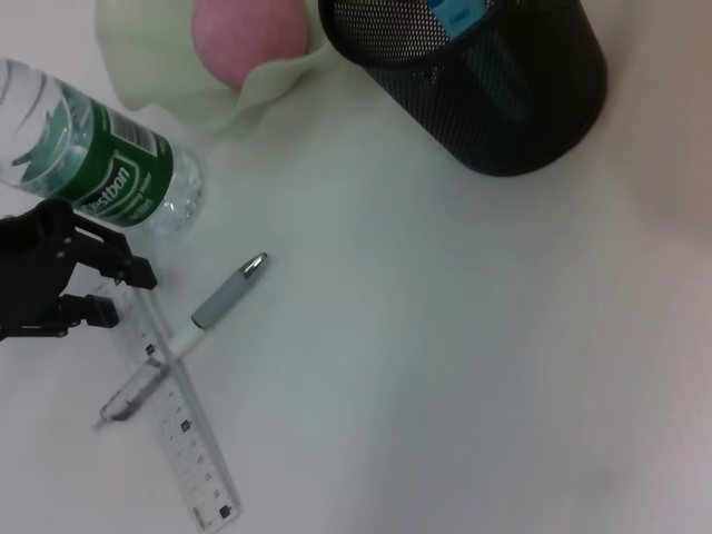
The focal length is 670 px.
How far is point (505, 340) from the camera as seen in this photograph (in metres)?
0.287

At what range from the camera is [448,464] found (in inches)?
11.30

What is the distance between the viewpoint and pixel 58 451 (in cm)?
41.8

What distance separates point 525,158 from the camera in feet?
0.950

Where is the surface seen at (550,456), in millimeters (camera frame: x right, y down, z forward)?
(73, 74, 267)

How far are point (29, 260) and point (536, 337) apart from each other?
237 mm

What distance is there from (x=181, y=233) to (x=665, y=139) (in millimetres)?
271

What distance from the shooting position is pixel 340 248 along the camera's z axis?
0.346m

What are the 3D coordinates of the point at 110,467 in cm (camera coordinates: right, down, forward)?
(-14.5, 11.4, 39.1)

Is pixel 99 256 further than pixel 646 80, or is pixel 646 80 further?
pixel 99 256

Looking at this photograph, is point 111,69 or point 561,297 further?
point 111,69

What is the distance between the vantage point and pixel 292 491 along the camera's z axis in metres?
0.324

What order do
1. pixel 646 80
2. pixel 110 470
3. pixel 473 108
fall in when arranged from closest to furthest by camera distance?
pixel 473 108 → pixel 646 80 → pixel 110 470

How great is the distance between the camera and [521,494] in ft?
0.881

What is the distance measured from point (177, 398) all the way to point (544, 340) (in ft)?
0.683

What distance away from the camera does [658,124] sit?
0.278m

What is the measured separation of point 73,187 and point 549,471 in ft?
0.872

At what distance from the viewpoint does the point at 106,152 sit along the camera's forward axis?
0.349 metres

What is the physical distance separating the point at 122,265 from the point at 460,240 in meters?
0.188

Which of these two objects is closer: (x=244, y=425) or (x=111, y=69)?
(x=244, y=425)

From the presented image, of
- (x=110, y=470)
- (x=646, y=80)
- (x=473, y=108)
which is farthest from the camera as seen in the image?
(x=110, y=470)

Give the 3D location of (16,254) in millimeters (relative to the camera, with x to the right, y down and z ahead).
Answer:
(-165, -7, 322)

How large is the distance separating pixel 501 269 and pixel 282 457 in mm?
141
